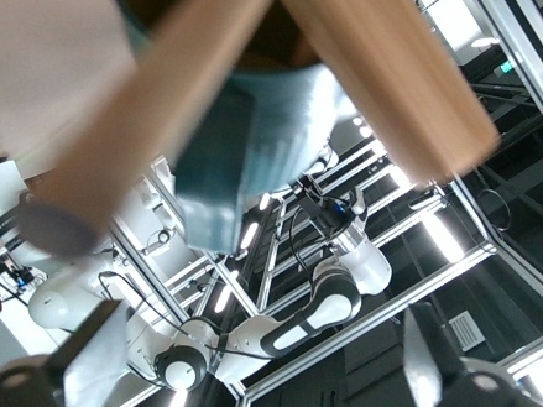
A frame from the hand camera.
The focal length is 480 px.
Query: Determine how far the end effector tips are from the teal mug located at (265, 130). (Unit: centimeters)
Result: The gap is 7.1cm.
